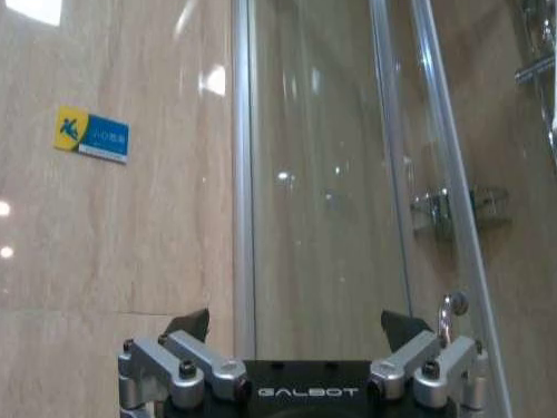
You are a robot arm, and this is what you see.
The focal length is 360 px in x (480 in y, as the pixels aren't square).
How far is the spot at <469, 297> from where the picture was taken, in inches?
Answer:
17 in.
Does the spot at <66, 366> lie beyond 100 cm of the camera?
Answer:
Nope.
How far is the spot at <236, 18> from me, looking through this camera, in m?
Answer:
0.94 m.
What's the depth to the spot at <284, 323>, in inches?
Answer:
27 in, roughly.
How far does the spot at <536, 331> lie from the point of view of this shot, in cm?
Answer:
I'd say 105 cm.
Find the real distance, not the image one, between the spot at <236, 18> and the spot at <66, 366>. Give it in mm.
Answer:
My estimate is 709 mm.
